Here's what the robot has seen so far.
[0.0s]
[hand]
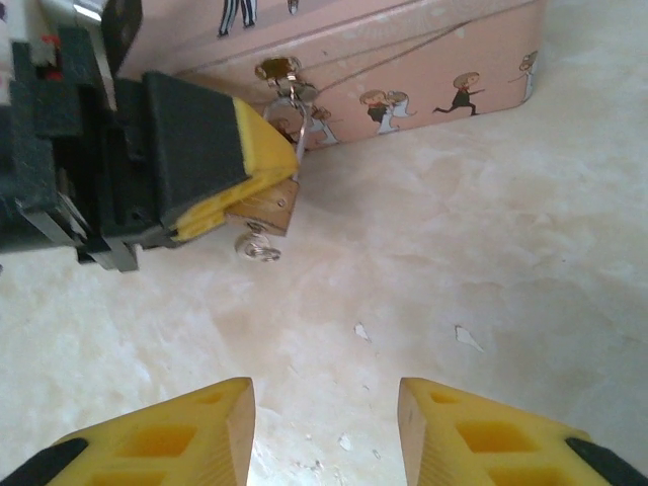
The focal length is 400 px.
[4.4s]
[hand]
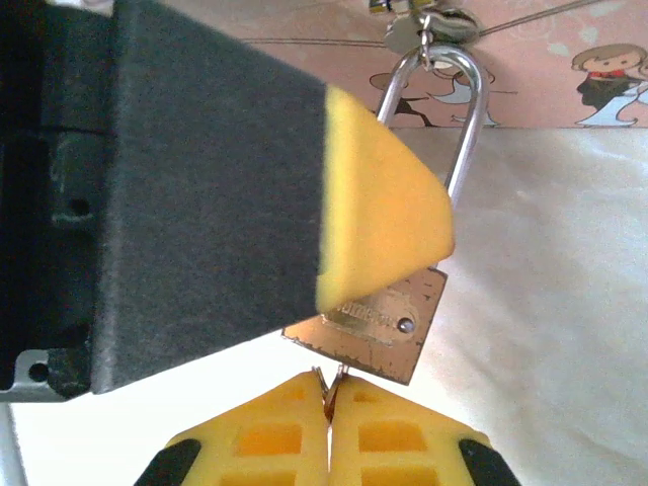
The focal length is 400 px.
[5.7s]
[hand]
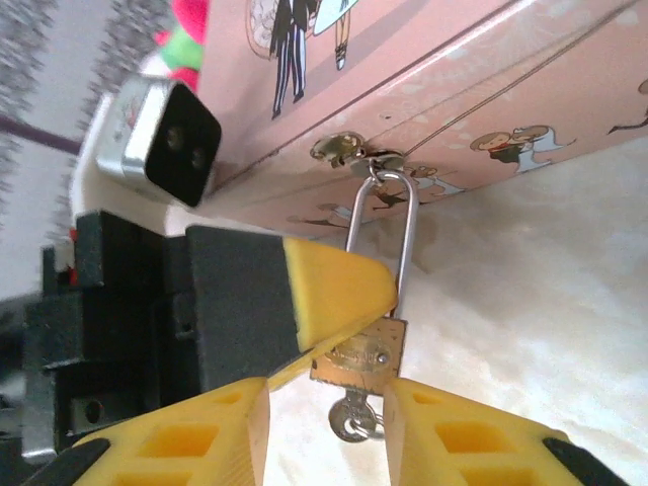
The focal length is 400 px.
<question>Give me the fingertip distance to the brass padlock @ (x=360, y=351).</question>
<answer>around 1.5 inches</answer>
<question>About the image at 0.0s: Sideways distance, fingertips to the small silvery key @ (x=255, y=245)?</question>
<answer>left 1.2 inches</answer>
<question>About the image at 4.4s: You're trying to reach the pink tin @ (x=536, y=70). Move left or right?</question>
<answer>right</answer>
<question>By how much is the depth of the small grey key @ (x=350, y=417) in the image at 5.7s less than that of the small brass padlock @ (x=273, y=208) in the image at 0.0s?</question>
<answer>1.9 inches</answer>
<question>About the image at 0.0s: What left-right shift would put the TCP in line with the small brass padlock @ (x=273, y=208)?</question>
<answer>left 0.9 inches</answer>
